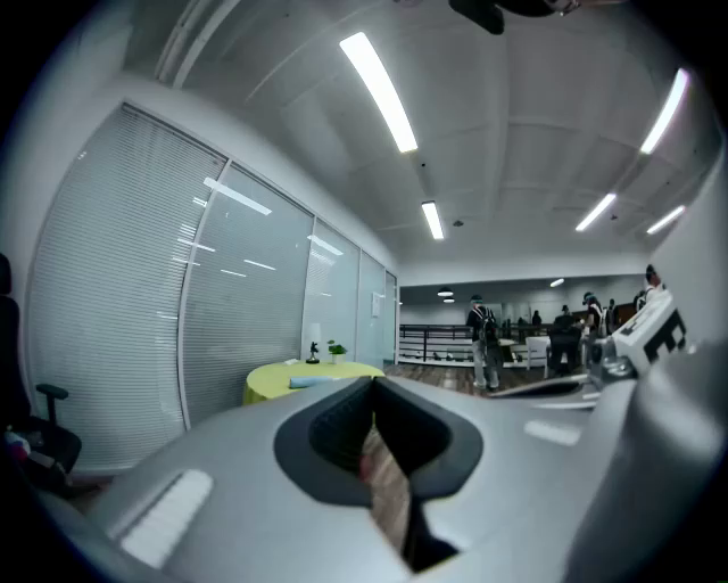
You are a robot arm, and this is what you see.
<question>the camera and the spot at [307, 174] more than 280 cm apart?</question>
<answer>no</answer>
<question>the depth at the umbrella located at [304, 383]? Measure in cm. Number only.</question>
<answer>92.0</answer>
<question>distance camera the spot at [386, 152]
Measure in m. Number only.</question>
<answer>2.182</answer>
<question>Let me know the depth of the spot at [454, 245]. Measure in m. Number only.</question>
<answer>4.199</answer>
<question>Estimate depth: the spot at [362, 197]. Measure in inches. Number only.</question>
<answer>120.1</answer>
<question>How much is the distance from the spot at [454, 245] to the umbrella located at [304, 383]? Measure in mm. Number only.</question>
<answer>4602</answer>
